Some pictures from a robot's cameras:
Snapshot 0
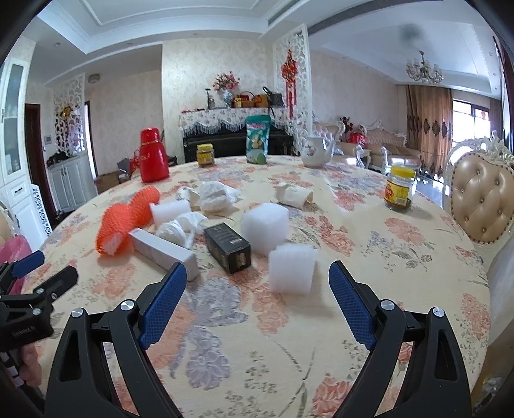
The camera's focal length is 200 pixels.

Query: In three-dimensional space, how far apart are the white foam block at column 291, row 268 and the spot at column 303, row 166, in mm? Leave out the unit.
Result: 730
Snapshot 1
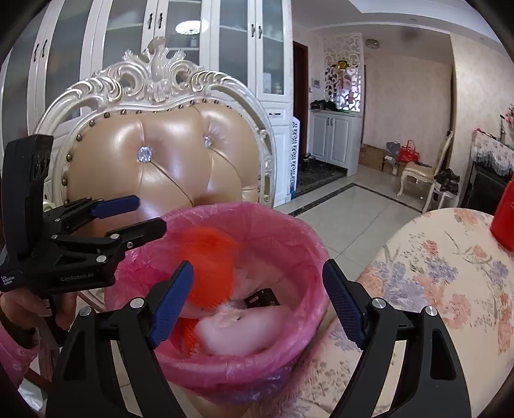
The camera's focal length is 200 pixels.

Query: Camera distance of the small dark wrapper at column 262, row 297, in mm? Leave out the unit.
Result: 316
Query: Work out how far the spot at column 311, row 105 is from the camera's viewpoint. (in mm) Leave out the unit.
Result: 2849
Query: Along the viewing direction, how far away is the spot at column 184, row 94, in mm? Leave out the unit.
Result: 323
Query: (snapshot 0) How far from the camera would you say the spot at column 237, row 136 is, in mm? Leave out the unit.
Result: 2473
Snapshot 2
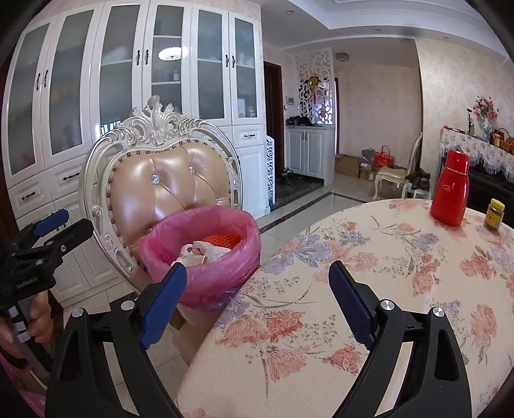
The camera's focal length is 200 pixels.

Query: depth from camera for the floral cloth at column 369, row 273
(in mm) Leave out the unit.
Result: 303
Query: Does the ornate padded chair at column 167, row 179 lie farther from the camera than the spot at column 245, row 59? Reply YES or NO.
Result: NO
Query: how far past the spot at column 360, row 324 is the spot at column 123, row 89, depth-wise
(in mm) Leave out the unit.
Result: 816
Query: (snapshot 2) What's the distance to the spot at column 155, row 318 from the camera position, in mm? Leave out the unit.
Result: 71
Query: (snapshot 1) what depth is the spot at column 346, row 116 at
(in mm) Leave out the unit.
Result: 2476
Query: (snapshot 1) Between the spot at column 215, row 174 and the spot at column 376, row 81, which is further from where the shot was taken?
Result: spot at column 376, row 81
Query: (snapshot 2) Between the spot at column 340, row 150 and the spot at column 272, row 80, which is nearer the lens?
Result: spot at column 272, row 80
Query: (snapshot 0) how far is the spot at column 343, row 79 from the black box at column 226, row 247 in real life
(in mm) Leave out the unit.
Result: 4355
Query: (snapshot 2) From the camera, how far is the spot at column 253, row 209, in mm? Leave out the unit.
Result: 2106
